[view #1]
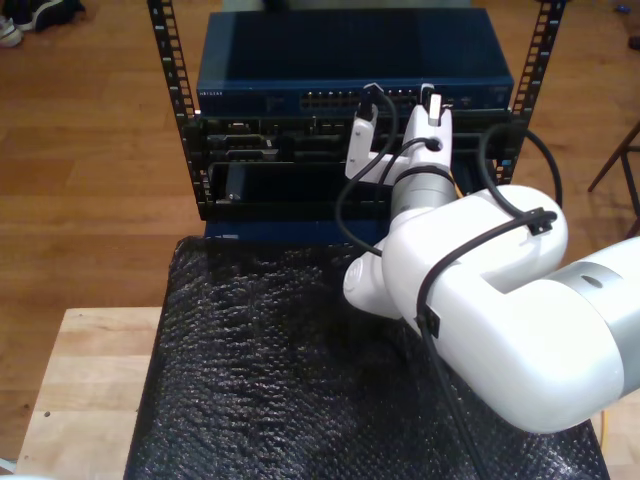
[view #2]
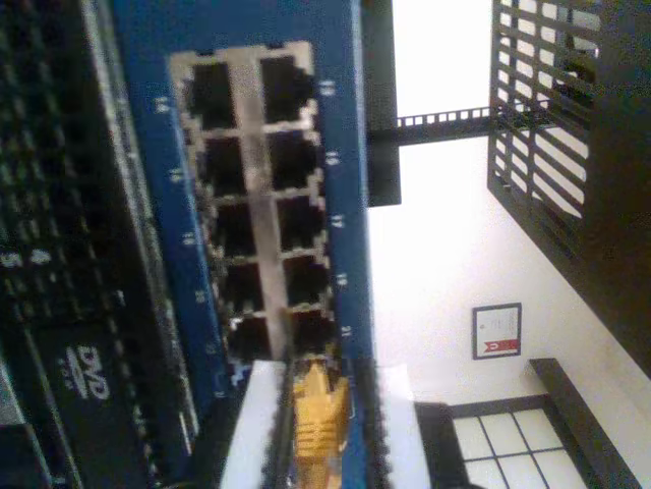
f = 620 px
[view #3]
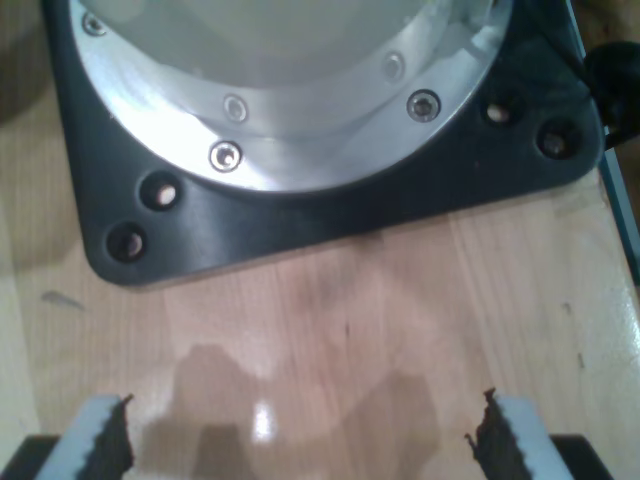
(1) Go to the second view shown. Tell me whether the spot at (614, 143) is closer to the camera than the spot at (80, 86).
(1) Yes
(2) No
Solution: 2
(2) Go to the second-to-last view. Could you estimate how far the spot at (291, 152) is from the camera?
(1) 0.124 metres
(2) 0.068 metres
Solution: 1
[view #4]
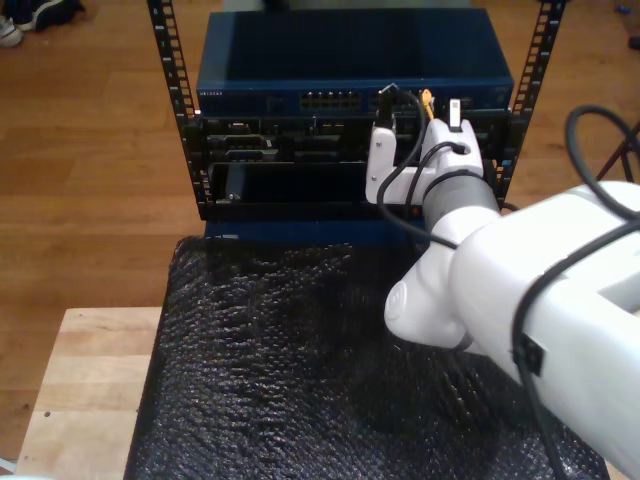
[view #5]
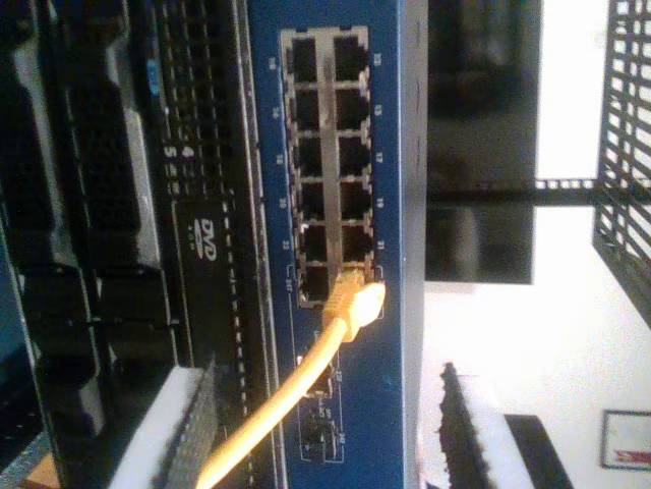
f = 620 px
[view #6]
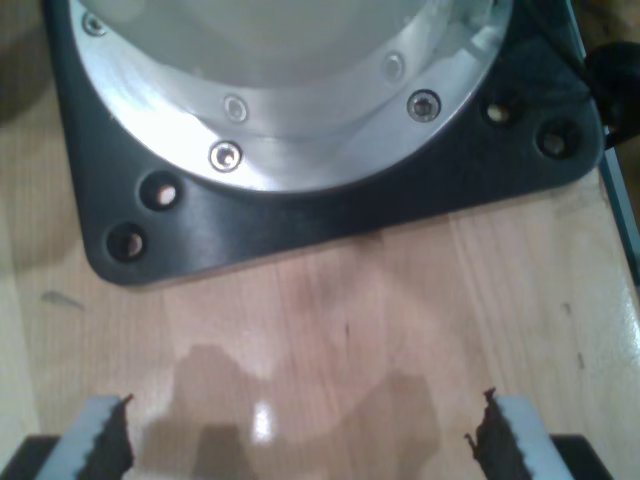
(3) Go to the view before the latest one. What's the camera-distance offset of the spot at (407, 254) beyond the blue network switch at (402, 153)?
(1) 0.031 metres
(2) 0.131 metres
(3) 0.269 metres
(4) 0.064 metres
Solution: 1
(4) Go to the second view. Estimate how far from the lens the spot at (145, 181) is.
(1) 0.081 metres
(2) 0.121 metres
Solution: 2
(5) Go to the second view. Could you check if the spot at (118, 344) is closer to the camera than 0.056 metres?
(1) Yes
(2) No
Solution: 2
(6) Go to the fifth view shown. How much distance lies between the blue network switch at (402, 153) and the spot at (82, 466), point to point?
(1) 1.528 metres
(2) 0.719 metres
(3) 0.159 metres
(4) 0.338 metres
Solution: 3
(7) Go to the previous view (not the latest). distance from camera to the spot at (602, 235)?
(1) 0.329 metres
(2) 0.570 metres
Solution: 2
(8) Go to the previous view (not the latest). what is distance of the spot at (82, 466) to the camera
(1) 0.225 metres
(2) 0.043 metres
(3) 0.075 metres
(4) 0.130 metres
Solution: 1
